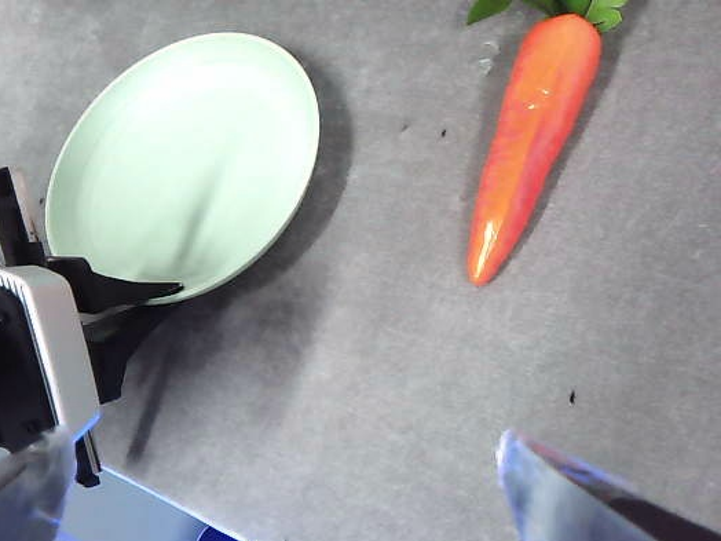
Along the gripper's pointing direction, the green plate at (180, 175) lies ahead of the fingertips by 31.8 cm.
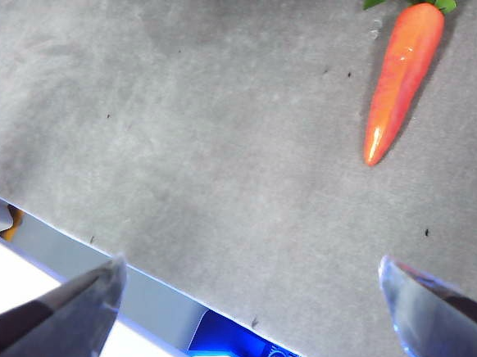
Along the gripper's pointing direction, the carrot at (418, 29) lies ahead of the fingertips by 21.6 cm.
